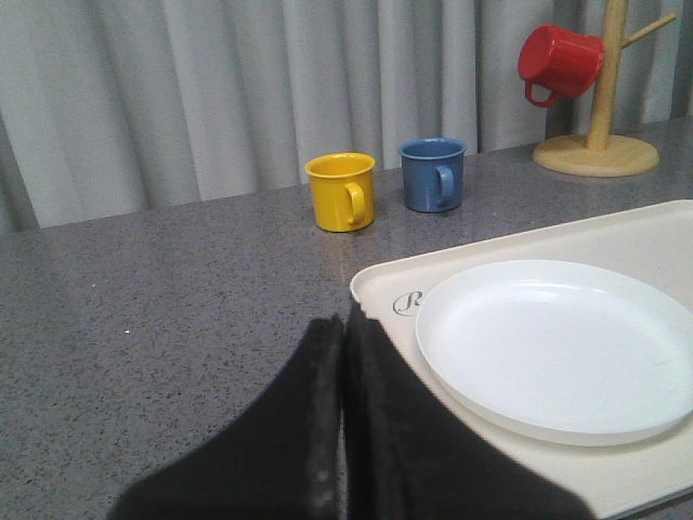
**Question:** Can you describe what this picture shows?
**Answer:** A robot's wrist or gripper camera looks over a dark speckled surface with a white plate on a cream tray, some colorful mugs, and a wooden stand in front of a gray curtain.

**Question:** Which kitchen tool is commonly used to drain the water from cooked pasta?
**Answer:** A colander

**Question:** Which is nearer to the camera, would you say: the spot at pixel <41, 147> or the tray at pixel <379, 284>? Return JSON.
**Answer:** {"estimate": "tray at pixel <379, 284>"}

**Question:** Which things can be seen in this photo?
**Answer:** There are yellow, blue and red mugs, a wooden mug stand, a white plate, a cream tray, a gray curtain and a dark gripper part.

